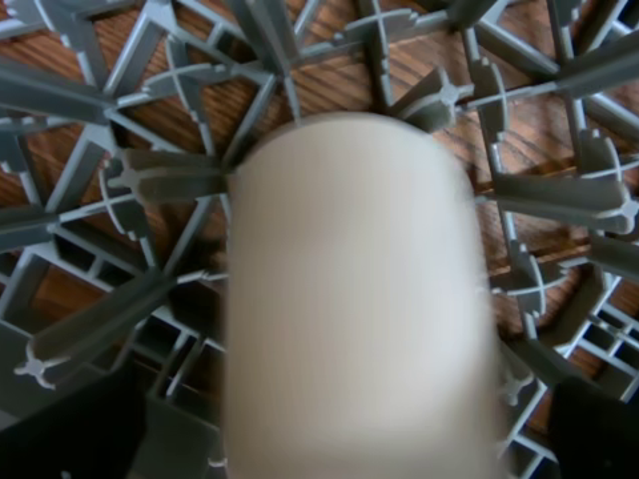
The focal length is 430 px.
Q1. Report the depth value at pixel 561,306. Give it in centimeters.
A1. Somewhere near 19.4 cm.

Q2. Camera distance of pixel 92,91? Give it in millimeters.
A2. The depth is 160 mm.

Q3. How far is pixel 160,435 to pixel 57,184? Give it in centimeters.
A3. Close to 10.8 cm.

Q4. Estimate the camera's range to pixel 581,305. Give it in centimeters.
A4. It's 18.7 cm away.

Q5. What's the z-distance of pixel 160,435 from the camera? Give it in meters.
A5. Roughly 0.175 m from the viewpoint.

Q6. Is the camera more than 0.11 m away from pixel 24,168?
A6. yes

